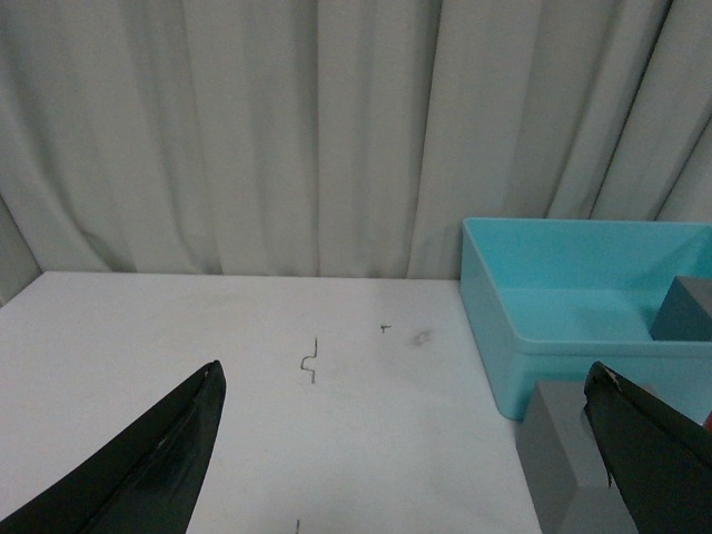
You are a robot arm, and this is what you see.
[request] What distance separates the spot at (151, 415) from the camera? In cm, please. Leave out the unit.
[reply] 7.9
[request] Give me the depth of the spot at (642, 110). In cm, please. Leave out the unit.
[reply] 47.4
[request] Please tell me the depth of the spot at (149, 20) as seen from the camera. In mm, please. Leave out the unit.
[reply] 434
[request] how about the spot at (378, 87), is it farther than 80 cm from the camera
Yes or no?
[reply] no
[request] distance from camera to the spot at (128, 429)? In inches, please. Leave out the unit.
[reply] 3.0
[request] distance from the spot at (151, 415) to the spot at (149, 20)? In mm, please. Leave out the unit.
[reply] 479
